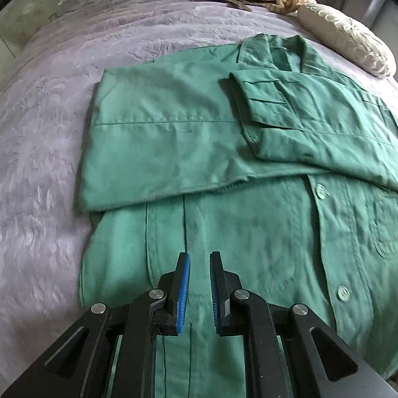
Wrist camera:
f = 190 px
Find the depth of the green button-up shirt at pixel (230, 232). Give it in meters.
about 0.15 m
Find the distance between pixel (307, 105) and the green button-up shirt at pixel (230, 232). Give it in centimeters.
about 19 cm
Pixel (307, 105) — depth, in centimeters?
about 19 cm
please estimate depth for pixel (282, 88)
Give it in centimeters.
about 19 cm
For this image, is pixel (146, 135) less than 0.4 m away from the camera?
yep
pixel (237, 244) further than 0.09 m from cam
yep
